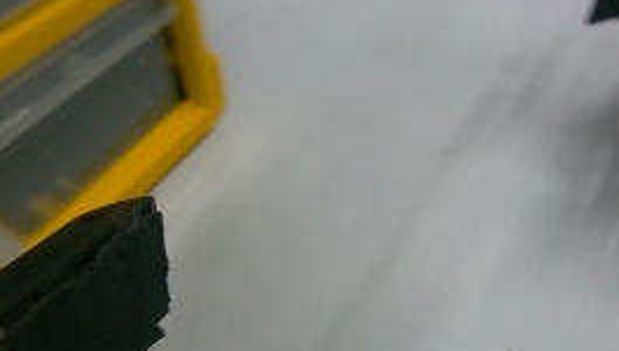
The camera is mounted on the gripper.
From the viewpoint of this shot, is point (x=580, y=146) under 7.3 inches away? no
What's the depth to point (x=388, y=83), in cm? 34.8 centimetres, roughly.
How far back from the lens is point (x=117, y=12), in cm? Its depth is about 21.9 centimetres.
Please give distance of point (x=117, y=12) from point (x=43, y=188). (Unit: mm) Approximately 84 millimetres.
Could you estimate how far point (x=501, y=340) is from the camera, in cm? About 24.7 centimetres from the camera.
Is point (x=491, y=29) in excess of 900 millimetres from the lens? no
